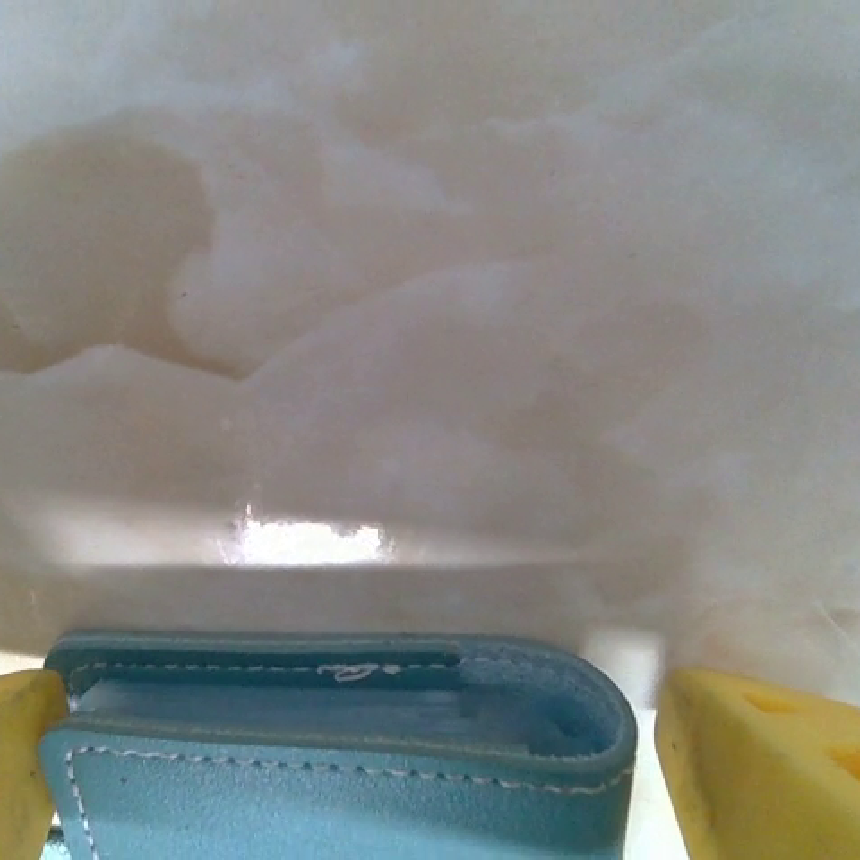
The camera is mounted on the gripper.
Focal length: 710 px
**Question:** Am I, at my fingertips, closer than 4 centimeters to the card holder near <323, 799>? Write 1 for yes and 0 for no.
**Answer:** 1

